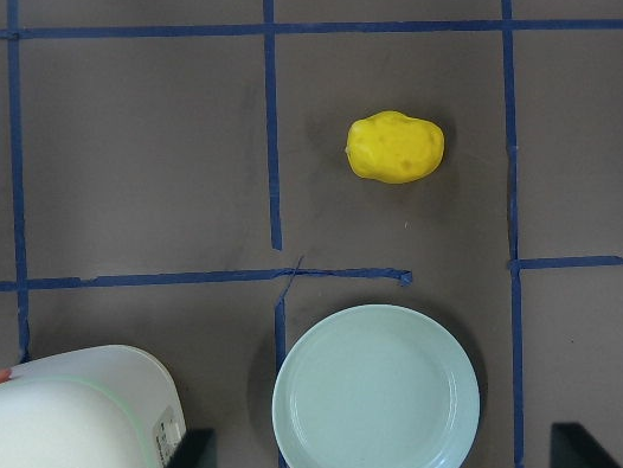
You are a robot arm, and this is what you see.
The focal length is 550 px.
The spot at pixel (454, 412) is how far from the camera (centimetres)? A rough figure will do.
53
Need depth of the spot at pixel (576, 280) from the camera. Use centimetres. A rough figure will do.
54
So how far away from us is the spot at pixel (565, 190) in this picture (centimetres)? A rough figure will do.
54
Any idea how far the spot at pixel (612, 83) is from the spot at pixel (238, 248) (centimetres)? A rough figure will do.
41
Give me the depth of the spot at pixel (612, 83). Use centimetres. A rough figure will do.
53
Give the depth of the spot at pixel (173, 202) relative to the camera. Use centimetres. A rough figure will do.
54
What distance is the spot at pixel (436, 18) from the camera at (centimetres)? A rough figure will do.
53
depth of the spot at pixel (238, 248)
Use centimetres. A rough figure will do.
54
